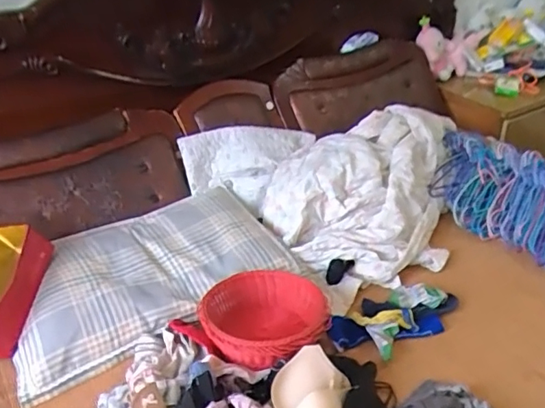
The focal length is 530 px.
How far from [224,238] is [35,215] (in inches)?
19.69

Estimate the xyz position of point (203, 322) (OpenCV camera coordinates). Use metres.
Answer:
(-0.145, 0.247, 1.100)

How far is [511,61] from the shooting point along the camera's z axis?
205.1 cm

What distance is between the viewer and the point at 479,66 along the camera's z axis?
2.06m

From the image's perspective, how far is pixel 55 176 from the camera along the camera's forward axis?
1387 millimetres

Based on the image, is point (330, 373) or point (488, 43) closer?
point (330, 373)

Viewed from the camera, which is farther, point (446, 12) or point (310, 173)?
point (446, 12)

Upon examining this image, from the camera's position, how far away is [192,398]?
3.183ft

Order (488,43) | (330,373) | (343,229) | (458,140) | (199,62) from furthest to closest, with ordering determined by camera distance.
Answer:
1. (488,43)
2. (199,62)
3. (458,140)
4. (343,229)
5. (330,373)

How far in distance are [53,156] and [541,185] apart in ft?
4.37

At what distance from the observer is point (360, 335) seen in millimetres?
1169

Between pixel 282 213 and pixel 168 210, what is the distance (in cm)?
32.0

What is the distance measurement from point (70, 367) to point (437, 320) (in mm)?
808

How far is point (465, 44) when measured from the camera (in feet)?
6.77

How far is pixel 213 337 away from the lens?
108.6cm

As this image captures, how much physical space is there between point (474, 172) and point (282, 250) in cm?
64.2

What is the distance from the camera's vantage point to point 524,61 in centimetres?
206.6

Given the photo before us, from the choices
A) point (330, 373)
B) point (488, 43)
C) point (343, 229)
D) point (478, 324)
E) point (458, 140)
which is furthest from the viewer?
point (488, 43)

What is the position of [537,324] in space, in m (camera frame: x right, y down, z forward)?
(0.593, 0.271, 1.177)

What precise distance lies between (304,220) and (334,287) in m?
0.20

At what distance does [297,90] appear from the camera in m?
1.74

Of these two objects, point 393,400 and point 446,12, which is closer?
point 393,400

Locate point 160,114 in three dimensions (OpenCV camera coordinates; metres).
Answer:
(-0.339, -0.270, 1.591)
